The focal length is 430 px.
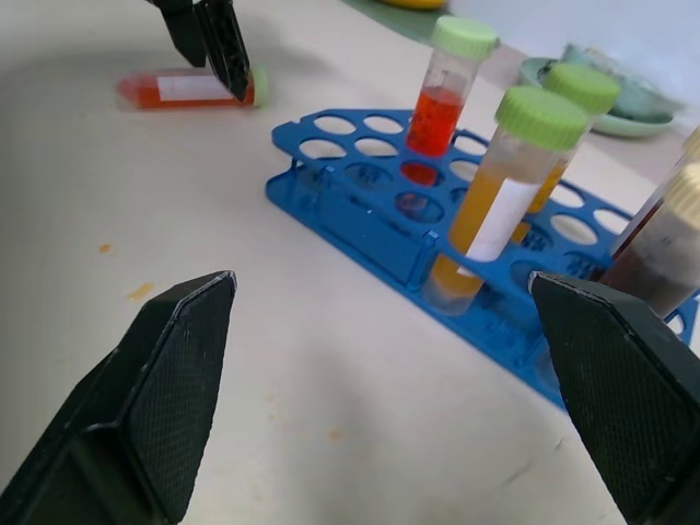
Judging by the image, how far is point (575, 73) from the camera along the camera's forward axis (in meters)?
0.205

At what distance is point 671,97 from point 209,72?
55.0 cm

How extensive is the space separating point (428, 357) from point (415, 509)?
74 millimetres

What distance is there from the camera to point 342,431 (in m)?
0.183

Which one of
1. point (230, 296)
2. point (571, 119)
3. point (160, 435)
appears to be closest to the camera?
point (160, 435)

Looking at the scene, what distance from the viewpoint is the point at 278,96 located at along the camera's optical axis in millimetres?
387

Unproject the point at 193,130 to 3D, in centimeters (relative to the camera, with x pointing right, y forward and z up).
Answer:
(-11.6, 32.4, 10.1)

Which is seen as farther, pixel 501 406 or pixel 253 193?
pixel 253 193

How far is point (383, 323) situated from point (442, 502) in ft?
0.295

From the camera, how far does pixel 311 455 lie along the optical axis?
17.3 cm

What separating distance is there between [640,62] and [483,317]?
521mm

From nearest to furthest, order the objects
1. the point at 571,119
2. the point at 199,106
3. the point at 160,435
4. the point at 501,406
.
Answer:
the point at 160,435
the point at 571,119
the point at 501,406
the point at 199,106

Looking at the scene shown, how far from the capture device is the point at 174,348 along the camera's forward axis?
0.068 metres

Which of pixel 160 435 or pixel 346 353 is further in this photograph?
pixel 346 353

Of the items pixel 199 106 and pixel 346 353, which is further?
pixel 199 106

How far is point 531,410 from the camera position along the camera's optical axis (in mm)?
209

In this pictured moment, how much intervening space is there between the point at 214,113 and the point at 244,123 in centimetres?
2.6

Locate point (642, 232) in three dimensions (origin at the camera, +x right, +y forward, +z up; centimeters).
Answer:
(11.5, 16.7, 1.2)

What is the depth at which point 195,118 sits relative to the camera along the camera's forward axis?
336 mm

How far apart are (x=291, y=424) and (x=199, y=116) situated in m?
0.260

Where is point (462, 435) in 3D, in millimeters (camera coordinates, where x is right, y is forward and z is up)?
(52, 192, -77)

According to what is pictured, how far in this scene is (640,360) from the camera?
0.065 m

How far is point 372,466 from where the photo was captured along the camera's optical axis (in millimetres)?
175
